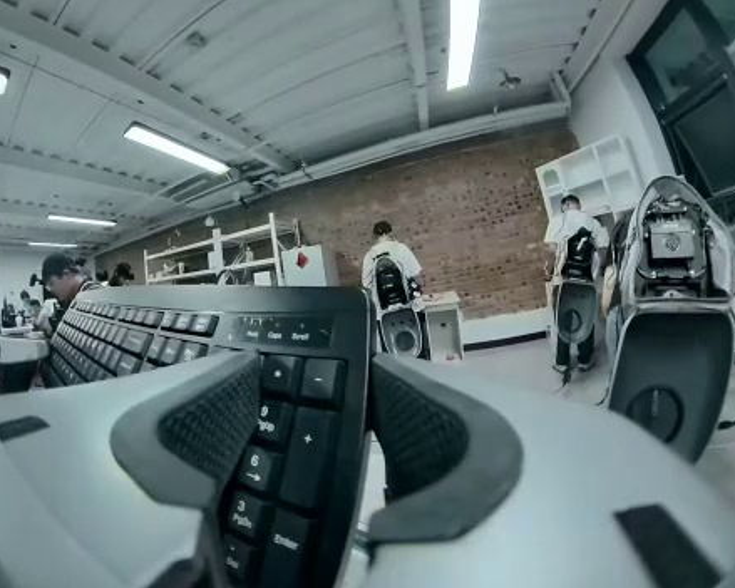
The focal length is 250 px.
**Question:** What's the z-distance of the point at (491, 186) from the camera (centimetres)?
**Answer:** ~286 centimetres

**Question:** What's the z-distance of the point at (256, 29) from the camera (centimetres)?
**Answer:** ~100 centimetres

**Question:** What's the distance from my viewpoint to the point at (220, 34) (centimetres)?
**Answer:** ~93 centimetres

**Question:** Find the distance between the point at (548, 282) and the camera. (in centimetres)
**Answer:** ~287 centimetres

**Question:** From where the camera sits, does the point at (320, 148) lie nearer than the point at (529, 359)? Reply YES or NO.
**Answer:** NO

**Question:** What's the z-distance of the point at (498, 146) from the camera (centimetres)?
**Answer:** ~275 centimetres

